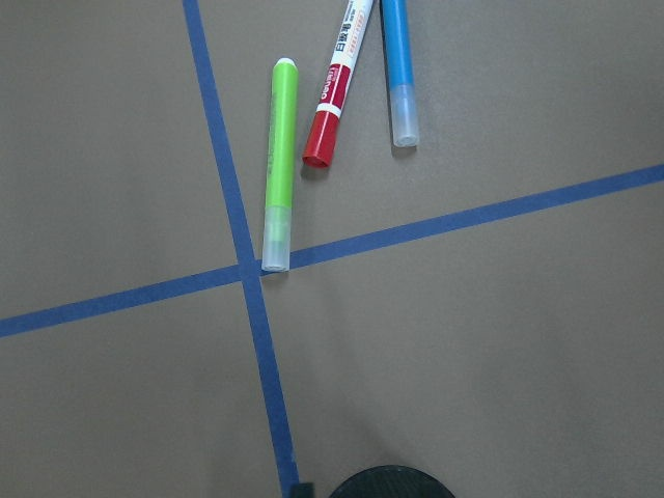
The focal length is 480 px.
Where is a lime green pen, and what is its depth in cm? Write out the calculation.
Position in the image: (284, 73)
Endpoints: (268, 164), (294, 165)
Span in the image = √((294 - 268)² + (165 - 164)²) = 26 px
Actual span ≈ 1.5 cm
Depth = focal length × actual span / span in the image = 480 × 1.5 / 26 = 27.7 cm
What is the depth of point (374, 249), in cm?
27.8
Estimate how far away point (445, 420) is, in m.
0.253
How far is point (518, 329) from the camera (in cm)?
26.5
